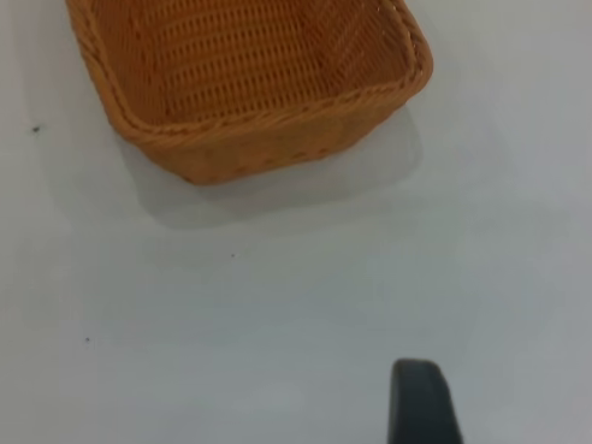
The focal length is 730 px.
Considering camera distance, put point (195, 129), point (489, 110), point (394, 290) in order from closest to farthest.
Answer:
point (195, 129) → point (394, 290) → point (489, 110)

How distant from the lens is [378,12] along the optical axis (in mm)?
484

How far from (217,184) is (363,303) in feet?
0.427

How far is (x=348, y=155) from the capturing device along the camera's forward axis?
1.696ft

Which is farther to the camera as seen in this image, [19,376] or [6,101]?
[6,101]

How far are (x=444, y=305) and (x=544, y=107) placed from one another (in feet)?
0.597

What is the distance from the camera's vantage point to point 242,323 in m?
0.450

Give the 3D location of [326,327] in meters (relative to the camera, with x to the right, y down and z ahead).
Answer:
(0.019, 0.065, 0.451)

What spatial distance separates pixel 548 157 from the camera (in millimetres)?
521

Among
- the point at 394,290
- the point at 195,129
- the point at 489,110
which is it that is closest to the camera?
the point at 195,129

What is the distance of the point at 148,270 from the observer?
1.532ft

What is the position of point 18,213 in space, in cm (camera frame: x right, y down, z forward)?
(-18.3, -0.6, 48.4)

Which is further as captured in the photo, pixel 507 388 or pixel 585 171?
pixel 585 171

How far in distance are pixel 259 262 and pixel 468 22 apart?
0.269 m

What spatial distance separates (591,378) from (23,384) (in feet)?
1.098

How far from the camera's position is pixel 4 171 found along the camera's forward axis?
50.0cm

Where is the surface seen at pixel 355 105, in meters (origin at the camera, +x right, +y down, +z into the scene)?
(0.034, -0.067, 0.421)

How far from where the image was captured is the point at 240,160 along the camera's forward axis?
1.495 ft

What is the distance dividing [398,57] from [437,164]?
0.295 ft

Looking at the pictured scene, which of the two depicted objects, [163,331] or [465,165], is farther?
[465,165]

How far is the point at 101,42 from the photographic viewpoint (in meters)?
0.442

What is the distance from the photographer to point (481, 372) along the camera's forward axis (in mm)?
440

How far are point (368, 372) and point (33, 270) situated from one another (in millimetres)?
220
